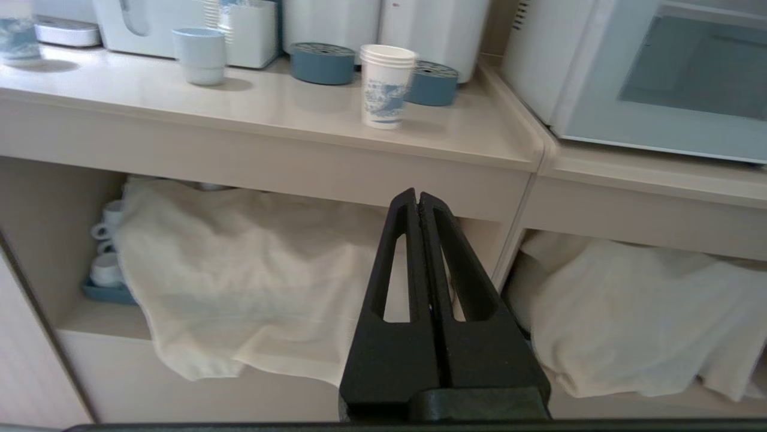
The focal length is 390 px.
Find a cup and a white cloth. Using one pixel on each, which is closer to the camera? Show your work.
Cup: at (387, 60), depth: about 49.6 cm
White cloth: at (246, 261), depth: about 78.5 cm
Comparison: 49.6 < 78.5
Answer: cup
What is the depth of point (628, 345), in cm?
81.3
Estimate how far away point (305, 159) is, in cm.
54.3
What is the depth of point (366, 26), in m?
0.77
